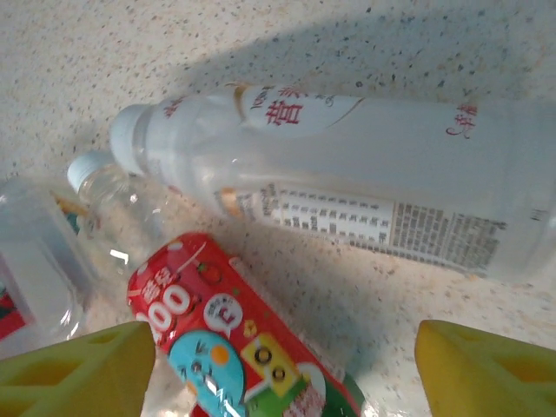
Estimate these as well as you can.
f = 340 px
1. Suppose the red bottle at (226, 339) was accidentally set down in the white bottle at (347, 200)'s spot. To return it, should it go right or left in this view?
left
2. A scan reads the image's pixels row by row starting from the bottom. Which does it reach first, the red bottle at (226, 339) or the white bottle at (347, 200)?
the red bottle
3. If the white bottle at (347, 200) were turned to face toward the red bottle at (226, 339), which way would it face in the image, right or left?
left
